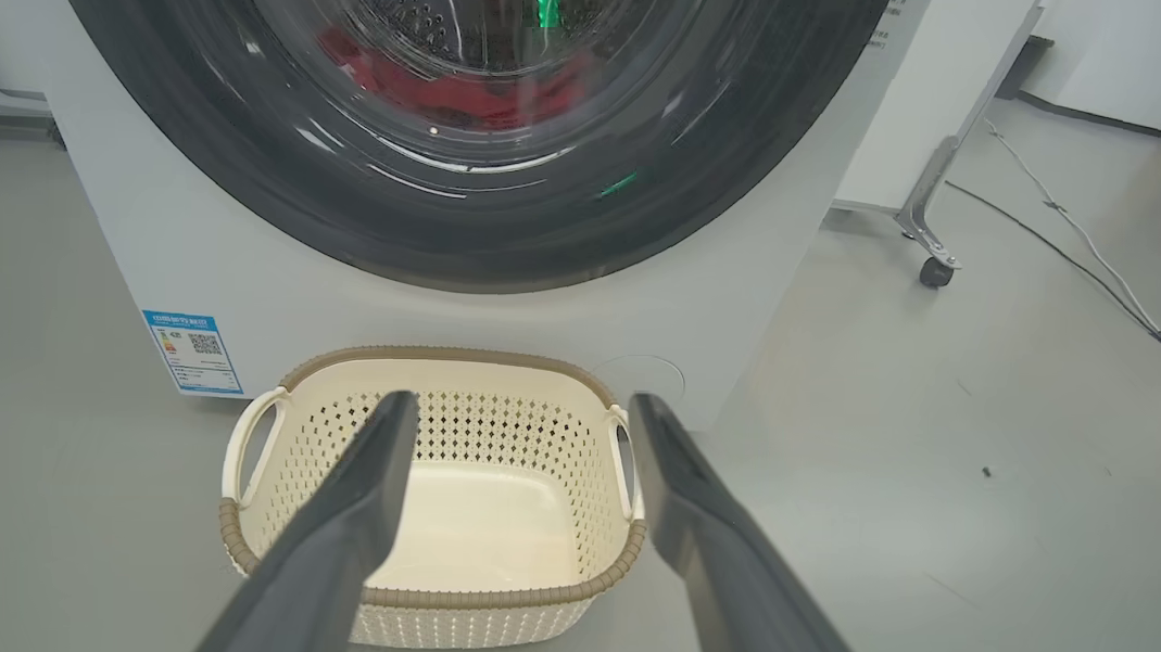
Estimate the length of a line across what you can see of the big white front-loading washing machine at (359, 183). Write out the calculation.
True size ≈ 52.3 cm
Endpoints: (84, 183), (837, 183)
Size in the image = 837 − 84 = 753 px
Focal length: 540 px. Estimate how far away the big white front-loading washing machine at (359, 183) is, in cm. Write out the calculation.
Distance from the camera = focal length × true size / size in the image = 540 × 52.3 / 753 = 37.5 cm
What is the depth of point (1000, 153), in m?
1.556
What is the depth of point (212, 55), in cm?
30.1
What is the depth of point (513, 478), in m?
0.489
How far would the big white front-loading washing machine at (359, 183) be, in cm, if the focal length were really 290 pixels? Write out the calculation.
Distance from the camera = focal length × true size / size in the image = 290 × 52.3 / 753 = 20.1 cm
